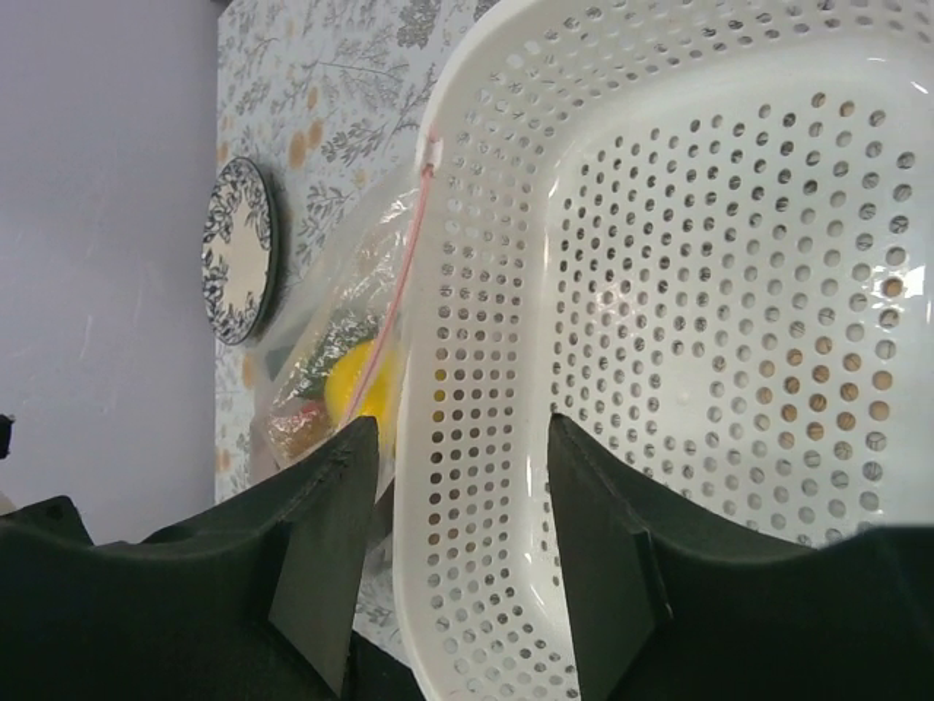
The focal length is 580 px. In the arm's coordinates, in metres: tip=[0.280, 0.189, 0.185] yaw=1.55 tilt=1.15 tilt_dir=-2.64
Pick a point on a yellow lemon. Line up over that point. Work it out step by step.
Yellow lemon: pixel (377, 405)
Where the gripper would land: (739, 408)
Error right in the image ≈ -0.165 m
Error up in the image ≈ -0.002 m
Image right, in the arm's axes = (cos(yaw), sin(yaw)) = (cos(1.55), sin(1.55)) = (0.021, 1.000)
Image up, in the arm's axes = (-sin(yaw), cos(yaw)) = (-1.000, 0.021)
Move = error right × image right + error up × image up = -0.165 × (0.021, 1.000) + (-0.002) × (-1.000, 0.021) = (-0.001, -0.165) m
Goal = tip + move = (0.280, 0.189) + (-0.001, -0.165) = (0.279, 0.024) m
Distance to move = √((-0.001)² + (-0.165)²) = 0.165 m
Lined up to begin with (within 0.02 m)? 0.165 ≥ 0.02, so no
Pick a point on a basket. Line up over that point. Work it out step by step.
Basket: pixel (673, 254)
Where the gripper would land: (739, 408)
Error right in the image ≈ -0.031 m
Error up in the image ≈ 0.074 m
Image right, in the arm's axes = (cos(yaw), sin(yaw)) = (cos(1.55), sin(1.55)) = (0.021, 1.000)
Image up, in the arm's axes = (-sin(yaw), cos(yaw)) = (-1.000, 0.021)
Move = error right × image right + error up × image up = -0.031 × (0.021, 1.000) + 0.074 × (-1.000, 0.021) = (-0.075, -0.029) m
Goal = tip + move = (0.280, 0.189) + (-0.075, -0.029) = (0.205, 0.160) m
Distance to move = √((-0.075)² + (-0.029)²) = 0.080 m
Lined up to begin with (within 0.02 m)? 0.080 ≥ 0.02, so no
